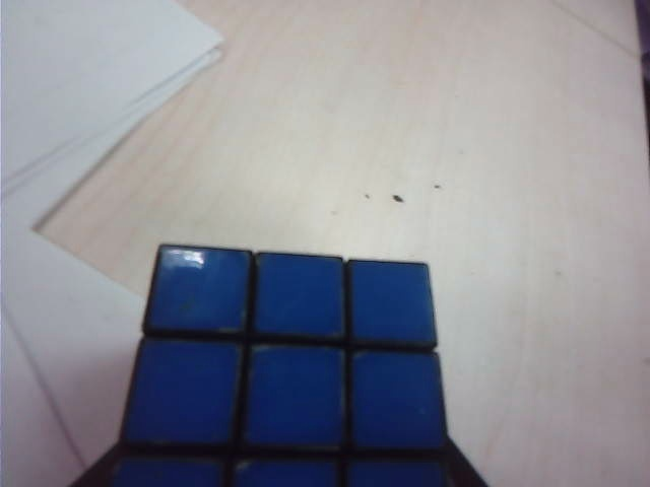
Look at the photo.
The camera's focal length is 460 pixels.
Operator: distance from fingertips to the cube at [297, 380]? (Unit: centimeters)
Robot: about 2.0cm
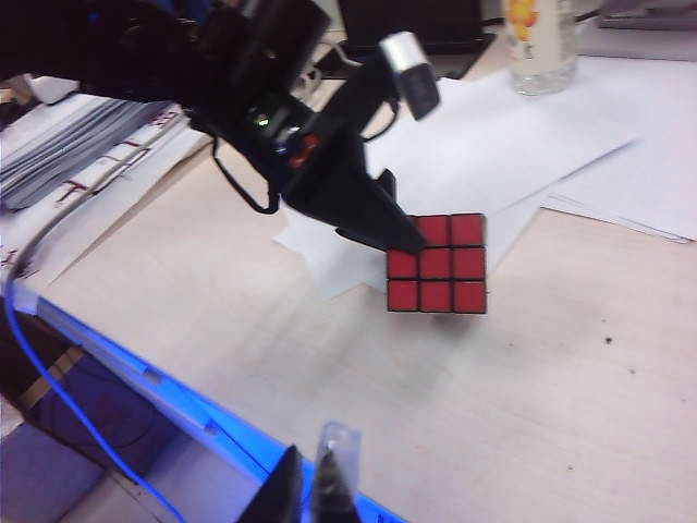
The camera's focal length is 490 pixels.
Operator: distance from fingertips to the paper at [643, 185]? (Unit: centimeters)
Robot: about 38.1cm
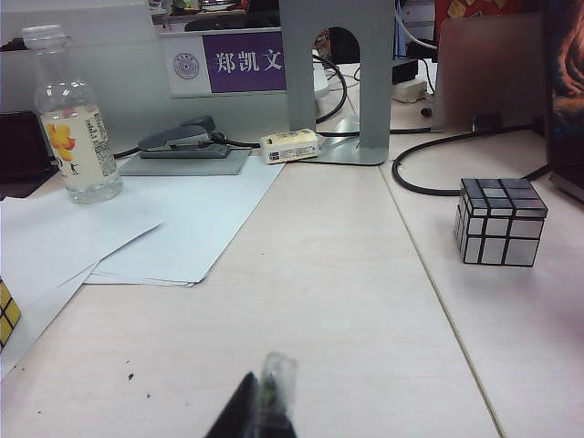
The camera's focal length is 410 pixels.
Operator: distance from fingertips to the paper at [203, 210]? (Unit: centimeters)
Robot: about 40.6cm
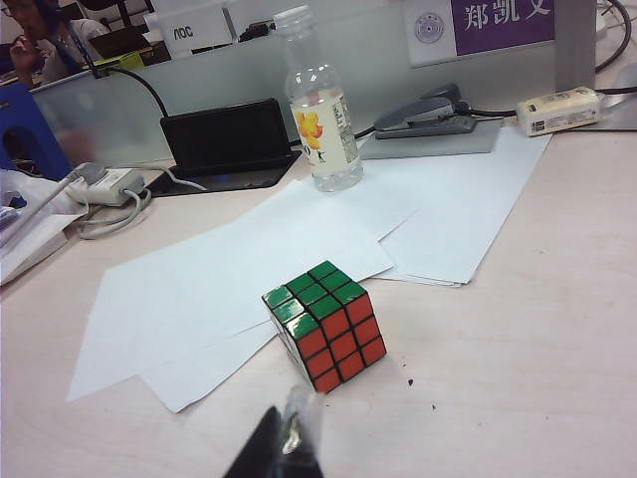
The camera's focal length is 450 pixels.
Operator: distance from fingertips to the paper at [169, 304]? (Unit: centimeters)
Robot: about 38.6cm
